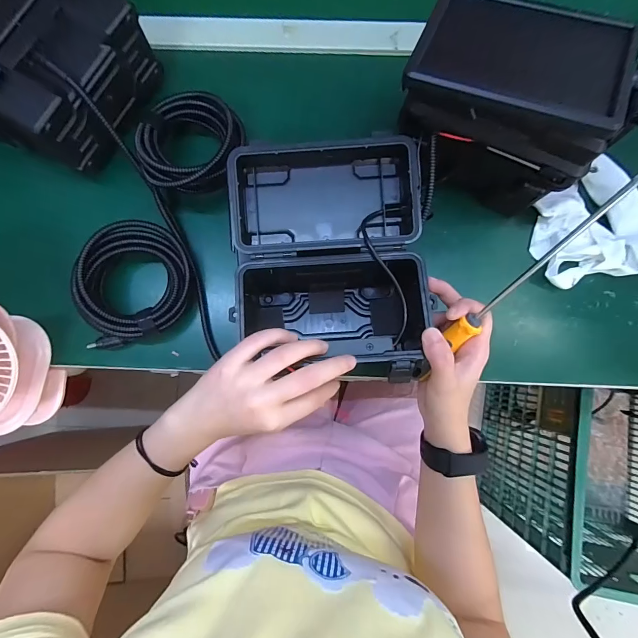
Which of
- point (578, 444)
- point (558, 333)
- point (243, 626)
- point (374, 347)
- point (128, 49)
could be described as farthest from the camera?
point (578, 444)

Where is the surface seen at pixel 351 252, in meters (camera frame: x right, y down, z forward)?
(0.030, -0.063, 0.324)

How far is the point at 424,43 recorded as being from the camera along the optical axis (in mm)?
284

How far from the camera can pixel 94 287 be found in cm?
37.4

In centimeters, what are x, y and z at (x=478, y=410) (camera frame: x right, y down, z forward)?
(47.7, 27.7, 105.5)

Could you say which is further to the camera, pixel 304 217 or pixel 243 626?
pixel 304 217

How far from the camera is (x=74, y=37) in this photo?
0.32 metres

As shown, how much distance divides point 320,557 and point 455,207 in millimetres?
382

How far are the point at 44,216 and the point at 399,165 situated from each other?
0.56 meters

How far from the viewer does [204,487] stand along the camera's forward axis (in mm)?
467

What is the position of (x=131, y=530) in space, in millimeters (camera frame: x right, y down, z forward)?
(-182, 204, 328)

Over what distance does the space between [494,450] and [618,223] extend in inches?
31.38

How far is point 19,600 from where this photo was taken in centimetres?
26.6

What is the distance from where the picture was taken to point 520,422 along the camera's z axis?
905mm

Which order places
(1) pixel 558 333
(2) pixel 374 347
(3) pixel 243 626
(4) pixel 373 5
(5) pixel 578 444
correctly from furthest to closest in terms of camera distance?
1. (4) pixel 373 5
2. (5) pixel 578 444
3. (1) pixel 558 333
4. (2) pixel 374 347
5. (3) pixel 243 626

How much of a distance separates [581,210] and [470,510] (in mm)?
343

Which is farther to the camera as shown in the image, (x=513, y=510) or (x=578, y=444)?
(x=513, y=510)

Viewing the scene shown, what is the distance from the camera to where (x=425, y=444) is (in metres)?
0.36

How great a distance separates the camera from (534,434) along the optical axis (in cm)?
83.7

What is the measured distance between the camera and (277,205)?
351 millimetres

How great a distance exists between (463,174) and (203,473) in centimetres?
50.6

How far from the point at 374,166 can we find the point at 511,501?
90.4cm

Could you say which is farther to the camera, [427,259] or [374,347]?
[427,259]
